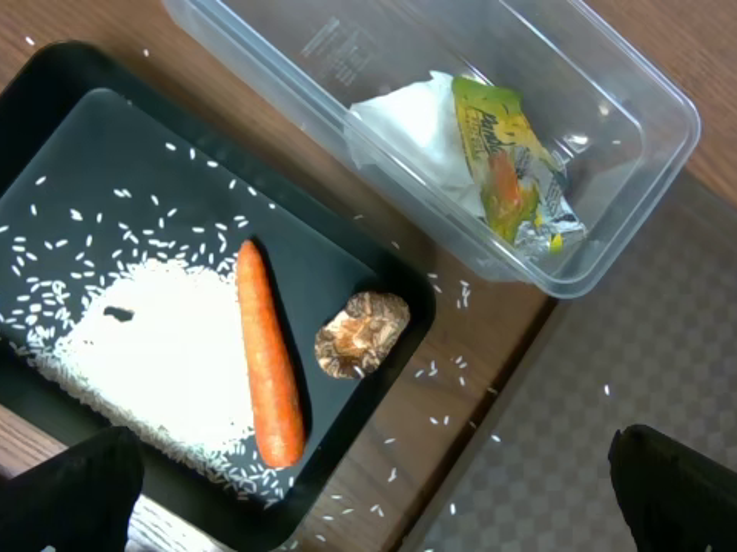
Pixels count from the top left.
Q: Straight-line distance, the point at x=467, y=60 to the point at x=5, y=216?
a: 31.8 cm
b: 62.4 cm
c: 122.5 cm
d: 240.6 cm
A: a
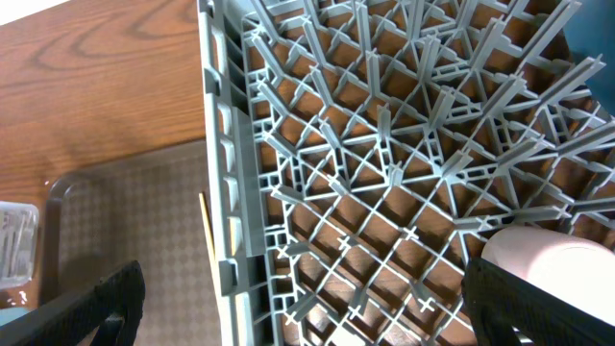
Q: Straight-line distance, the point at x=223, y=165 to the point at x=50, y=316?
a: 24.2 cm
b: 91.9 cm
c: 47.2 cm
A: a
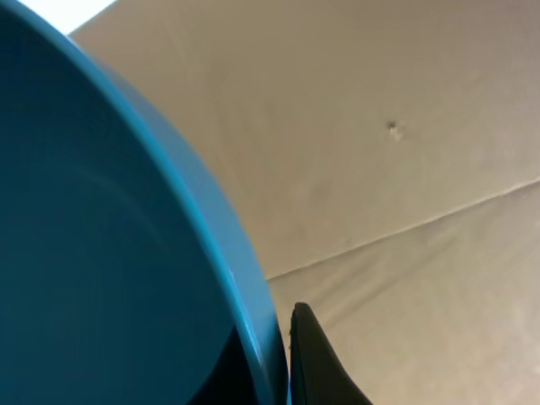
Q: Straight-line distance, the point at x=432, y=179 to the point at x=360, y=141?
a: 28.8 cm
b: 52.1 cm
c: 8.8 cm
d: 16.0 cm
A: c
